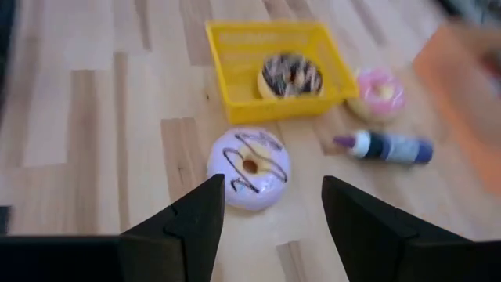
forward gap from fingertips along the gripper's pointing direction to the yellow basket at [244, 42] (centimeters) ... 24
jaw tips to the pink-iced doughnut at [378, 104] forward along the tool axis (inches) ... 9
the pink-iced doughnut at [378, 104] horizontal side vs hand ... right
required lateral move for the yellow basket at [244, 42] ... left
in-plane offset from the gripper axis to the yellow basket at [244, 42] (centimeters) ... left 2; up 6
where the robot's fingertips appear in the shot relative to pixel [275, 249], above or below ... above
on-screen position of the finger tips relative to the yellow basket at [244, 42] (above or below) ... below
